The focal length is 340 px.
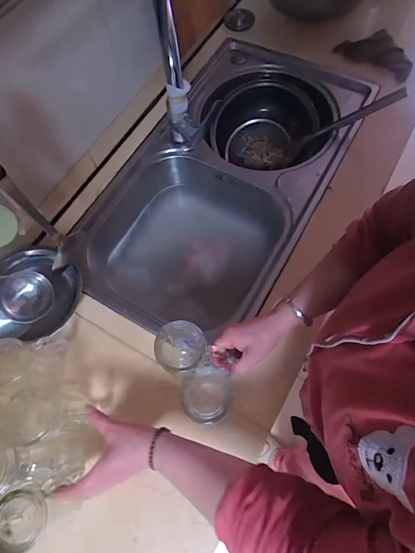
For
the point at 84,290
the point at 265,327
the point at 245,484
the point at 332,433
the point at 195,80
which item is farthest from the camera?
the point at 195,80

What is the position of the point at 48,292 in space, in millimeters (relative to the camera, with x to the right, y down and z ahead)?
(-227, 22, 492)

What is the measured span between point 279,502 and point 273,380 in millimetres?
241

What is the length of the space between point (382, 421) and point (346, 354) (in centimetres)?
7.9

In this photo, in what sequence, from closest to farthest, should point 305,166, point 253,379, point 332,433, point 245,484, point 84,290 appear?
point 332,433 < point 245,484 < point 253,379 < point 84,290 < point 305,166

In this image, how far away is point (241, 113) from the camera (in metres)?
0.914

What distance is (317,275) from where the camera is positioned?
18.37 inches

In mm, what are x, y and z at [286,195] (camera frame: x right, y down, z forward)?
(171, -175, 748)

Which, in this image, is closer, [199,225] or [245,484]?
[245,484]

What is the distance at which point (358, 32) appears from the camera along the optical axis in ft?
3.539

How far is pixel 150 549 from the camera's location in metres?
0.500

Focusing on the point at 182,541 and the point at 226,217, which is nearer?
the point at 182,541

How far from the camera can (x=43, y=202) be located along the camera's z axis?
667mm

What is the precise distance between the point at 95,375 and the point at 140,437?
7.66 inches

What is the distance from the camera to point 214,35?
90.0 centimetres

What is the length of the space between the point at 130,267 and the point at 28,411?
0.368m

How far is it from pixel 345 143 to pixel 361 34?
601 mm

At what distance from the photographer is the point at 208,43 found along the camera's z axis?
91.2 centimetres

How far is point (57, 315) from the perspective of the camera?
0.641m

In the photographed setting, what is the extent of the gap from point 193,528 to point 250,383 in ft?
0.728

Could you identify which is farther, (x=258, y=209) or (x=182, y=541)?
(x=258, y=209)

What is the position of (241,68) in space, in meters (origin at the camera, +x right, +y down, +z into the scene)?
(0.088, -0.533, 0.879)

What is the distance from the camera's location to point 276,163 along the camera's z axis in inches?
34.87
